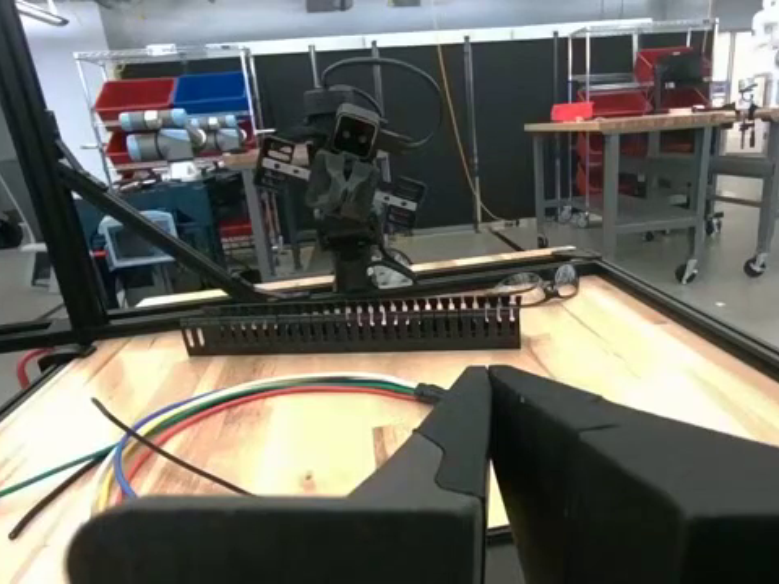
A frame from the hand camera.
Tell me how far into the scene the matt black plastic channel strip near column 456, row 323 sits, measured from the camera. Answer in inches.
23.1 in
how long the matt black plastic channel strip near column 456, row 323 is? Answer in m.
0.404 m
